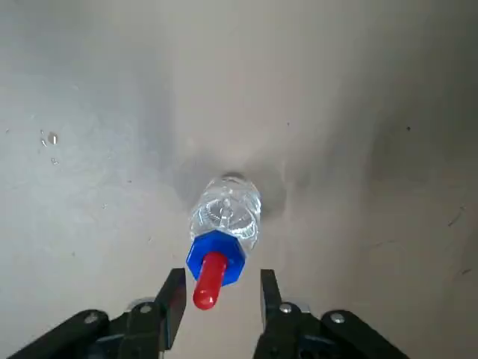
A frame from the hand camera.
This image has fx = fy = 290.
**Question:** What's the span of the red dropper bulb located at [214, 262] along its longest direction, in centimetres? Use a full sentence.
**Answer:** The actual length of the red dropper bulb located at [214, 262] is close to 3.5 cm.

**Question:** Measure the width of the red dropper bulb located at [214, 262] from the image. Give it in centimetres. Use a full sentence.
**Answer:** A grasp on the red dropper bulb located at [214, 262] requires a jaw opening of about 1.3 cm.

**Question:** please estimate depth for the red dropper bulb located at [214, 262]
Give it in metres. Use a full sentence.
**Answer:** The red dropper bulb located at [214, 262] has a depth from the camera of 0.168 m.

